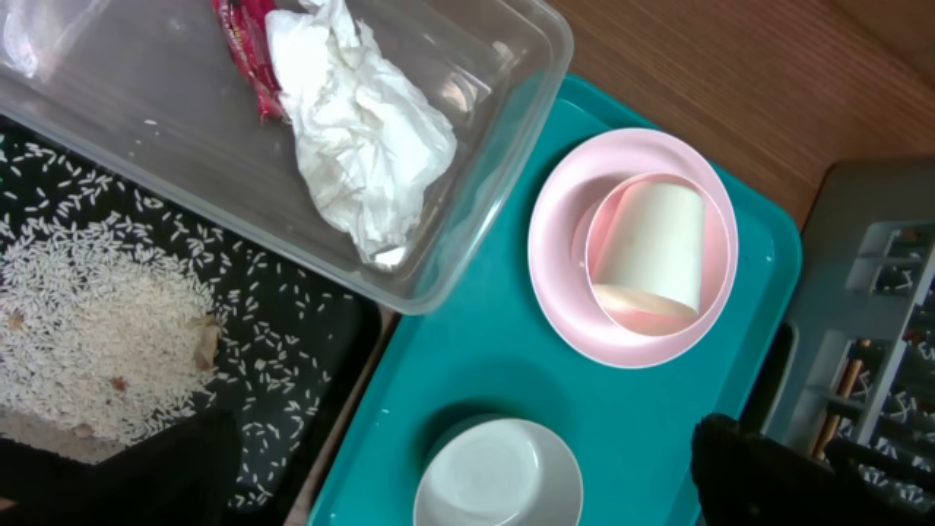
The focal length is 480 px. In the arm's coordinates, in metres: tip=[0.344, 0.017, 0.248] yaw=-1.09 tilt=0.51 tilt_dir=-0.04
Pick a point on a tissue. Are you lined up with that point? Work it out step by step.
Tissue: pixel (374, 138)
Where the gripper would land: (372, 304)
Error right in the picture ≈ -0.002 m
Error up in the picture ≈ 0.108 m
Picture right, in the arm's axes = (cos(yaw), sin(yaw)) = (cos(-1.09), sin(-1.09)) = (0.462, -0.887)
Picture up, in the arm's axes = (-sin(yaw), cos(yaw)) = (0.887, 0.462)
Move = error right × picture right + error up × picture up = -0.002 × (0.462, -0.887) + 0.108 × (0.887, 0.462) = (0.095, 0.052) m
New position = tip + move = (0.344, 0.017) + (0.095, 0.052) = (0.439, 0.069) m
Distance to move = √(0.095² + 0.052²) = 0.108 m
Lined up (within 0.02 m)? 0.108 ≥ 0.02, so no
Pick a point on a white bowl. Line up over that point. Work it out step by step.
White bowl: pixel (501, 479)
Where the gripper would land: (372, 304)
Error right in the picture ≈ 0.099 m
Error up in the picture ≈ -0.139 m
Picture right, in the arm's axes = (cos(yaw), sin(yaw)) = (cos(-1.09), sin(-1.09)) = (0.462, -0.887)
Picture up, in the arm's axes = (-sin(yaw), cos(yaw)) = (0.887, 0.462)
Move = error right × picture right + error up × picture up = 0.099 × (0.462, -0.887) + (-0.139) × (0.887, 0.462) = (-0.078, -0.152) m
New position = tip + move = (0.344, 0.017) + (-0.078, -0.152) = (0.266, -0.135) m
Distance to move = √((-0.078)² + (-0.152)²) = 0.171 m
Lined up to begin with (within 0.02 m)? 0.171 ≥ 0.02, so no
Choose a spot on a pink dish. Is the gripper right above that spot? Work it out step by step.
Pink dish: pixel (628, 152)
Where the gripper would land: (372, 304)
Error right in the picture ≈ 0.198 m
Error up in the picture ≈ 0.119 m
Picture right, in the arm's axes = (cos(yaw), sin(yaw)) = (cos(-1.09), sin(-1.09)) = (0.462, -0.887)
Picture up, in the arm's axes = (-sin(yaw), cos(yaw)) = (0.887, 0.462)
Move = error right × picture right + error up × picture up = 0.198 × (0.462, -0.887) + 0.119 × (0.887, 0.462) = (0.197, -0.121) m
New position = tip + move = (0.344, 0.017) + (0.197, -0.121) = (0.541, -0.104) m
Distance to move = √(0.197² + (-0.121)²) = 0.231 m
Lined up (within 0.02 m)? 0.231 ≥ 0.02, so no
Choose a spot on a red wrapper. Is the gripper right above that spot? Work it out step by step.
Red wrapper: pixel (244, 41)
Where the gripper would land: (372, 304)
Error right in the picture ≈ -0.078 m
Error up in the picture ≈ 0.159 m
Picture right, in the arm's axes = (cos(yaw), sin(yaw)) = (cos(-1.09), sin(-1.09)) = (0.462, -0.887)
Picture up, in the arm's axes = (-sin(yaw), cos(yaw)) = (0.887, 0.462)
Move = error right × picture right + error up × picture up = -0.078 × (0.462, -0.887) + 0.159 × (0.887, 0.462) = (0.105, 0.143) m
New position = tip + move = (0.344, 0.017) + (0.105, 0.143) = (0.449, 0.160) m
Distance to move = √(0.105² + 0.143²) = 0.177 m
Lined up (within 0.02 m)? 0.177 ≥ 0.02, so no
